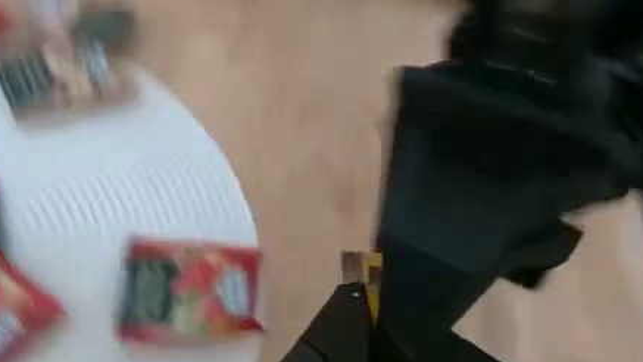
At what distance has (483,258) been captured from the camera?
122 mm

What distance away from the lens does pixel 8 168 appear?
26.4 cm

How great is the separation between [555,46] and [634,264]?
1.178 feet

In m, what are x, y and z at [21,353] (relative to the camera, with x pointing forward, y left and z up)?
(0.212, 0.139, -0.080)

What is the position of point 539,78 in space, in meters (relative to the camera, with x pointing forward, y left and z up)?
(0.122, -0.055, 0.026)

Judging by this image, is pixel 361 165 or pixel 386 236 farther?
pixel 361 165

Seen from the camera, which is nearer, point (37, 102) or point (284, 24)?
point (37, 102)

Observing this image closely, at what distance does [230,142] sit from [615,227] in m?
0.338

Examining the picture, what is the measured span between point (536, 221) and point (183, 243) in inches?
7.95

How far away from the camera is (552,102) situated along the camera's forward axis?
0.119 m

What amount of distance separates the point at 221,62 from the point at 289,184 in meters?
0.115

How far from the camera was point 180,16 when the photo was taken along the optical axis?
379 mm

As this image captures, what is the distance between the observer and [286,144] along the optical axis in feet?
1.124

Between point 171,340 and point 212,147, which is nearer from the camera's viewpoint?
point 171,340

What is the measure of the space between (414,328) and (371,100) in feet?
1.100

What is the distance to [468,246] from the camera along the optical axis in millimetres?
124

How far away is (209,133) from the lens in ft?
1.068

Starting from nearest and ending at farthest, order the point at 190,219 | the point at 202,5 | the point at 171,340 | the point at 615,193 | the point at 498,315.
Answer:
the point at 615,193
the point at 171,340
the point at 190,219
the point at 498,315
the point at 202,5

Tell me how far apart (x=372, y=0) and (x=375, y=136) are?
6.94 inches

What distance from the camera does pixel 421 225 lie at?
13.1 centimetres

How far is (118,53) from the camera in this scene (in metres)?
0.332

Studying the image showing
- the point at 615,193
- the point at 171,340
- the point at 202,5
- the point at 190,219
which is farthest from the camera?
the point at 202,5

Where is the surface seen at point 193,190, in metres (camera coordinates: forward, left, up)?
(0.296, 0.080, -0.006)
